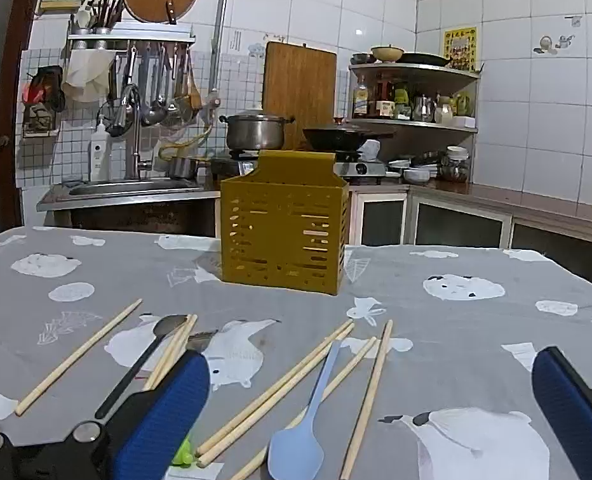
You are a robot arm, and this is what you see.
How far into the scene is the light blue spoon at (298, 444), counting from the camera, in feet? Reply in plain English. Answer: The light blue spoon at (298, 444) sits about 0.7 ft away.
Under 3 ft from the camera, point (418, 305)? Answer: Yes
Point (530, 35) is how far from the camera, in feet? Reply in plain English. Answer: Close to 5.2 ft.
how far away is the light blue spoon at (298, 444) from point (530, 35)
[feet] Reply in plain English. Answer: roughly 7.2 ft
